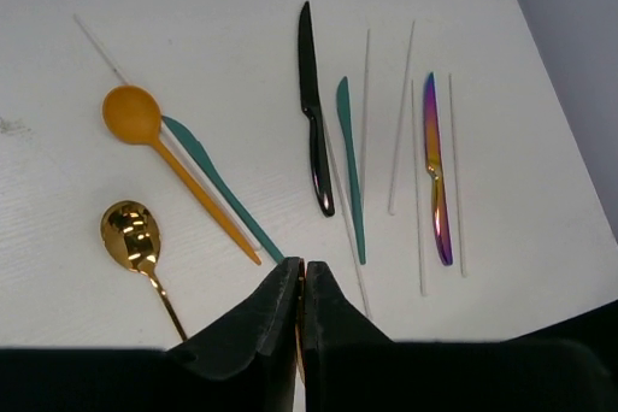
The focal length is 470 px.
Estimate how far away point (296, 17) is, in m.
0.46
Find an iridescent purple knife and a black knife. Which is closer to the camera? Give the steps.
Iridescent purple knife: at (429, 94), depth: about 51.7 cm
Black knife: at (306, 51), depth: about 45.1 cm
Compare the depths: 45.1 < 51.7
Answer: black knife
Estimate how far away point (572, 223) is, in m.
0.60
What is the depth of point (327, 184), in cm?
43.4
